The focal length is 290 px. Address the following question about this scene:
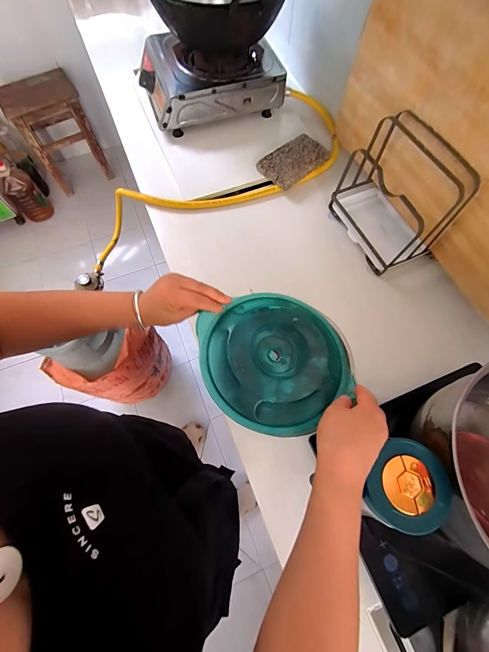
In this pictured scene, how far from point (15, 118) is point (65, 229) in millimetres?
546

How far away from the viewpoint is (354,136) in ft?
2.31

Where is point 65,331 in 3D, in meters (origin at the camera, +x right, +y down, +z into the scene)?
(-0.258, 0.009, 0.414)

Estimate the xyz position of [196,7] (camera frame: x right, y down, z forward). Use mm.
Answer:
(-102, -670, 603)

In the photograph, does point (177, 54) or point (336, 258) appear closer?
point (336, 258)

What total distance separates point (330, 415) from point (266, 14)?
0.86 metres

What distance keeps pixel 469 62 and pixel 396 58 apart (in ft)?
0.56

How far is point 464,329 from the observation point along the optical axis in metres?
0.58

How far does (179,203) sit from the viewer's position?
736 millimetres

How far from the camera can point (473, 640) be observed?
1.361 feet

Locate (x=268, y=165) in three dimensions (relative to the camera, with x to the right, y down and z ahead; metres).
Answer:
(0.063, -0.419, 0.749)

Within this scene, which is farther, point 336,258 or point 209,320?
point 336,258

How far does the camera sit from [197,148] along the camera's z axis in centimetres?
83.8

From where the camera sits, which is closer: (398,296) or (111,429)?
(111,429)

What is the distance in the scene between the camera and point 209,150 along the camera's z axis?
0.83 m

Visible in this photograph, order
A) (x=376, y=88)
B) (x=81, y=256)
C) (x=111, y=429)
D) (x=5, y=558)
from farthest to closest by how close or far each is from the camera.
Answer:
(x=81, y=256), (x=376, y=88), (x=111, y=429), (x=5, y=558)

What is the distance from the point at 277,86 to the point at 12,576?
1047mm

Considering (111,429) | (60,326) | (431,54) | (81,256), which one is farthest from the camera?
(81,256)

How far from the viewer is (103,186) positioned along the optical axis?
1845 millimetres

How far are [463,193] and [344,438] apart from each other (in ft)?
1.63

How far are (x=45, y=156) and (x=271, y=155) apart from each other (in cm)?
148.8

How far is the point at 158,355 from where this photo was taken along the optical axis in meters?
1.07

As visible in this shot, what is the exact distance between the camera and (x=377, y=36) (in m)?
0.57
